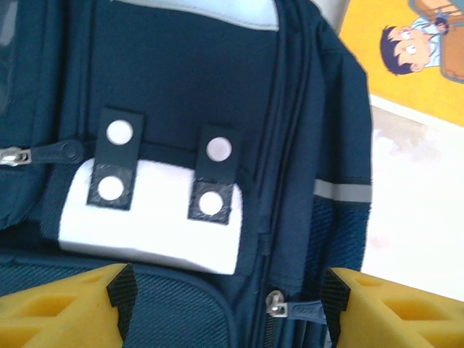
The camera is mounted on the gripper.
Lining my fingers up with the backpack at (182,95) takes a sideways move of 0.029 m left.
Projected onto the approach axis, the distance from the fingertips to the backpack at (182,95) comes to 0.106 m.
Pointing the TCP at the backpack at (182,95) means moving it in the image up.
